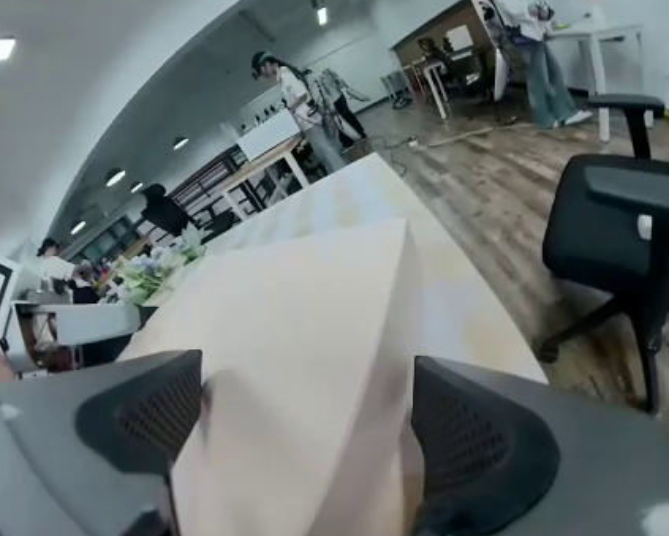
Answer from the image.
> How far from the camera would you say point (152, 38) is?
128 centimetres
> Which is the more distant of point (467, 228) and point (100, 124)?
Point (100, 124)
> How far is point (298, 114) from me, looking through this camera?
185 centimetres
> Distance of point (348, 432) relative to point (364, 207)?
27 centimetres
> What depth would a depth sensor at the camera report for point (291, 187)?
336 centimetres
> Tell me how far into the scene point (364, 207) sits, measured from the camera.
30 centimetres
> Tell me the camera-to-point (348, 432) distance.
7 centimetres
